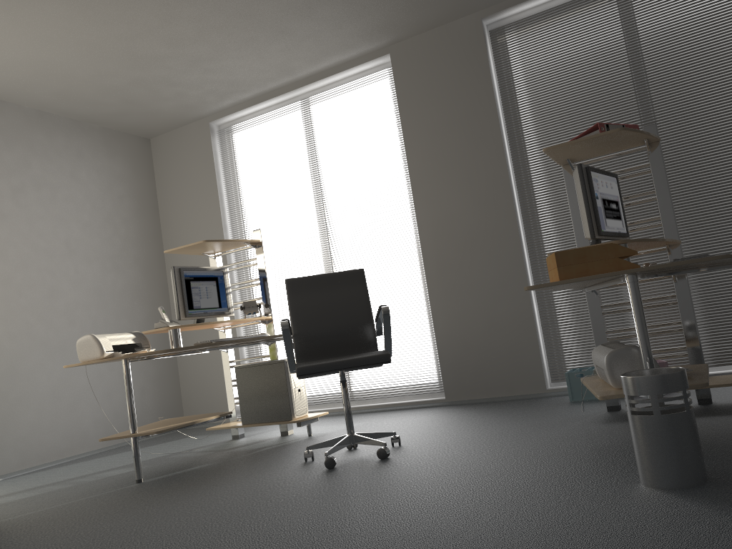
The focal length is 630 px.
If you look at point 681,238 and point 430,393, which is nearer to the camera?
point 681,238

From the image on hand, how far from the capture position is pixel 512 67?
16.0 ft

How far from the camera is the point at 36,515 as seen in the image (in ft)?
10.4

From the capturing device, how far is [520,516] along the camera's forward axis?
78.9 inches

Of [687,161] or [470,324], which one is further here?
[470,324]

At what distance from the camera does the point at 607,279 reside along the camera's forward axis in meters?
2.65

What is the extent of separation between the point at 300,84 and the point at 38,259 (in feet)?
8.81

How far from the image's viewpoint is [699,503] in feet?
6.14

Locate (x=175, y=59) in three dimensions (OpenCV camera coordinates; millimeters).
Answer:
(-1492, -1682, 4964)

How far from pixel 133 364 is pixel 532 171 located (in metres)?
3.94

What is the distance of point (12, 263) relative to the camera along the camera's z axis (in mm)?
5032

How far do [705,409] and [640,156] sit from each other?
1917mm

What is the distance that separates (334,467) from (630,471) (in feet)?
4.79

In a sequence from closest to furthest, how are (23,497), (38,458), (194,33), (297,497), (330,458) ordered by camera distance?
(297,497)
(330,458)
(23,497)
(194,33)
(38,458)

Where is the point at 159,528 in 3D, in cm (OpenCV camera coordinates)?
(-83, 102, 254)

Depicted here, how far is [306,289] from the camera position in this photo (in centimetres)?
379

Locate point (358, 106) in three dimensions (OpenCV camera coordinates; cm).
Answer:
(-7, -150, 564)

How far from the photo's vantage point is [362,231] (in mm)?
5596

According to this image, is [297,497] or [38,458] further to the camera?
[38,458]

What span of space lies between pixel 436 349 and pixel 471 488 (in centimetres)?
272

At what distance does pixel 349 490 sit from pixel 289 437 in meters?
1.96

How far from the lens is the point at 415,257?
5.35 meters

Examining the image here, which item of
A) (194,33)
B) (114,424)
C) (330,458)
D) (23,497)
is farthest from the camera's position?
(114,424)
